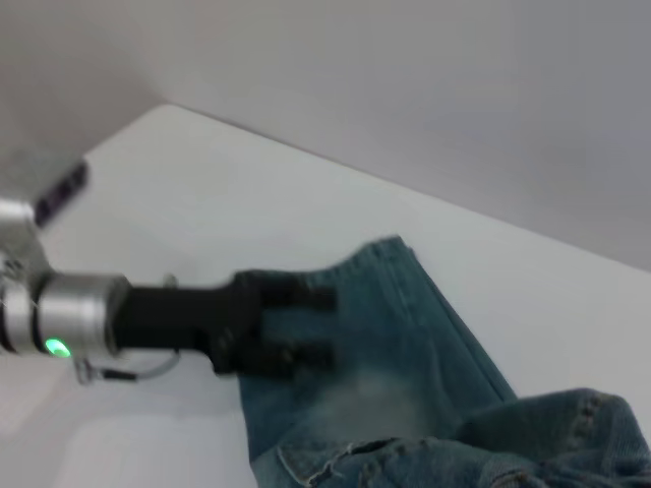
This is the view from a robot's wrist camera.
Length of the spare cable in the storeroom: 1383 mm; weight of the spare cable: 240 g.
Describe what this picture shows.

A blurry robot arm with a black gripper reaches over a crumpled piece of blue denim on a white surface.

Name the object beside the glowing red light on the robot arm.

The light on the arm is green, not red.

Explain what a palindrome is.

A palindrome is a word or phrase that reads the same forwards and backwards, such as "level".

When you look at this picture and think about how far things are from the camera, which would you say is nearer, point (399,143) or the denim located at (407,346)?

denim located at (407,346)

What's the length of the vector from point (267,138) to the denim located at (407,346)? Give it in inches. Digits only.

15.6

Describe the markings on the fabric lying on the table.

It has a paler, faded patch and visible stitched seams.

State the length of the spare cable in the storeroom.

The spare cable in the storeroom is 1383 mm long.

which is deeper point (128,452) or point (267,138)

point (267,138)

